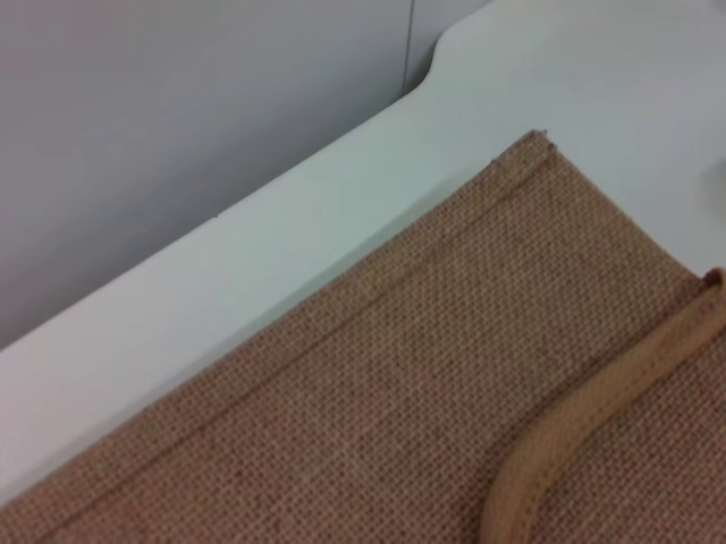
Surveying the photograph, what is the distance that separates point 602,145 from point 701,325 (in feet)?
0.376

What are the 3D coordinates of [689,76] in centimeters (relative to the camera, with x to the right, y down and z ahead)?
(18.1, -10.8, 37.8)

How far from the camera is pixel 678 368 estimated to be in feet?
0.845

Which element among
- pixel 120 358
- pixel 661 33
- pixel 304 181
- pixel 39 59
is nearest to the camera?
pixel 39 59

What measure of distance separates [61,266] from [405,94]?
21.4 centimetres

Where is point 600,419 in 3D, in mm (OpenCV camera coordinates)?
(85, 50, 241)

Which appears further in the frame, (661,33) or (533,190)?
(661,33)

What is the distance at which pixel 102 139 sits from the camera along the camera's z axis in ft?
0.868

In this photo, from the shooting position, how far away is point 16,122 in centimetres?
23.4

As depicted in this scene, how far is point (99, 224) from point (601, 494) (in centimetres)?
21.8

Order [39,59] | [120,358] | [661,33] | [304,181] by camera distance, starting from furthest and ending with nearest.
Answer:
[661,33] → [304,181] → [120,358] → [39,59]

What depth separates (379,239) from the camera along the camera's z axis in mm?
301

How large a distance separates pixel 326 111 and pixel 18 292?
16.9cm

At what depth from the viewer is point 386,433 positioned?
236 millimetres

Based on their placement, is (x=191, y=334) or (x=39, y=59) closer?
(x=39, y=59)

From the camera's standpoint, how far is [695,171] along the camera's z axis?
1.086 ft

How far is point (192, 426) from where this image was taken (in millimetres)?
234

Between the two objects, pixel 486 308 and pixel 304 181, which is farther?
pixel 304 181

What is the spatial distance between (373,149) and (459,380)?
13.6cm

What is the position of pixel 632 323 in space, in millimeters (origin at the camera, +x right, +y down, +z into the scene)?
(105, 19, 265)

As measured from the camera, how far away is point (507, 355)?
0.837 ft

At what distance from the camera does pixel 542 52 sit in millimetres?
390
